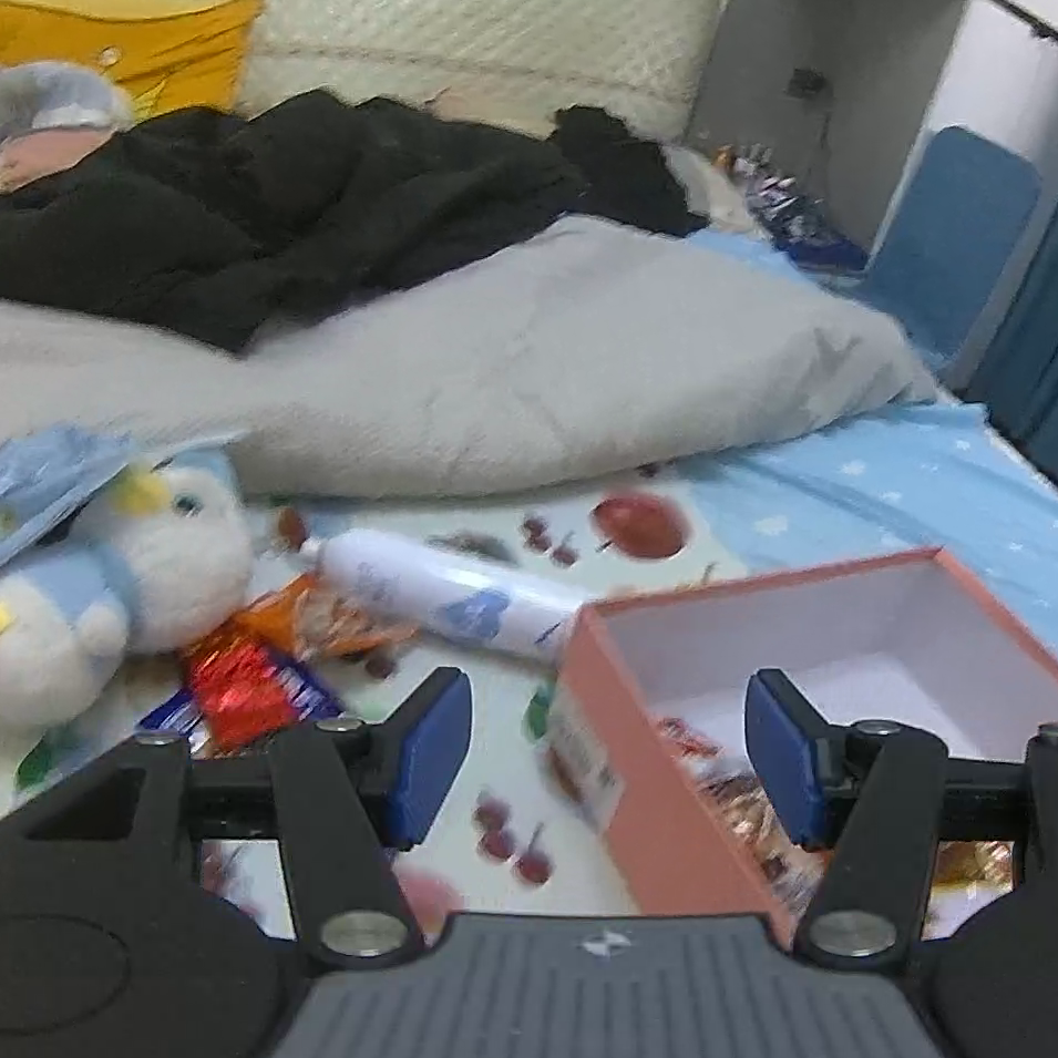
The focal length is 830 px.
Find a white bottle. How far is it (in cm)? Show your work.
Position in the image: (460, 595)
Edges: (428, 628), (451, 551)
Size in pixels = √((451 - 428)² + (628 - 551)²) = 80 px
Actual size ≈ 5.6 cm
Distance = focal length · actual size / size in pixels = 830 · 5.6 / 80 = 58.1 cm
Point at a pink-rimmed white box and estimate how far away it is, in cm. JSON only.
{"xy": [897, 636], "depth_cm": 68.0}
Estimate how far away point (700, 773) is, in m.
0.510
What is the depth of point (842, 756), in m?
0.107
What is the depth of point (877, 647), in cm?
68.6
